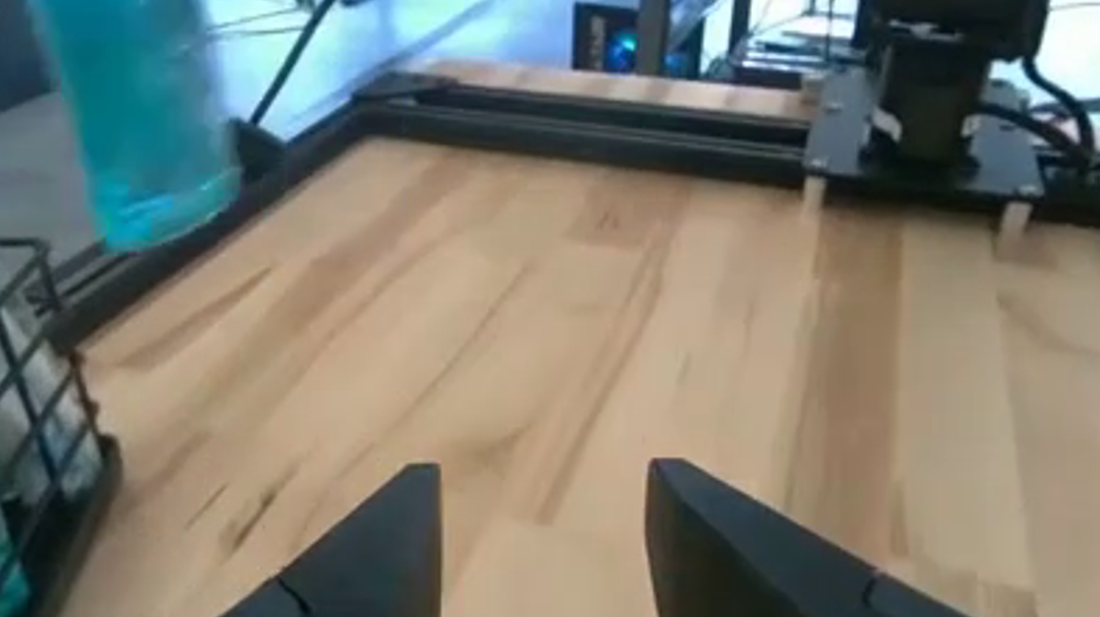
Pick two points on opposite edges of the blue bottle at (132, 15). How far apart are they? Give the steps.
Real span ~ 2.2 cm
Edges: (49, 34), (199, 1)
Span in pixels = sqrt((199 - 49)**2 + (34 - 1)**2) = 154 px
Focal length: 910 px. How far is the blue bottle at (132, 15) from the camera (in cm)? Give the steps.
Depth = focal length * real span / span in pixels = 910 * 2.2 / 154 = 13.0 cm
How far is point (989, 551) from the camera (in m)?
0.30
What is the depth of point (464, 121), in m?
0.62
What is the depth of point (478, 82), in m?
0.73
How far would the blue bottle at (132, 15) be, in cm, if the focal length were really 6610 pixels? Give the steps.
Depth = focal length * real span / span in pixels = 6610 * 2.2 / 154 = 94.4 cm
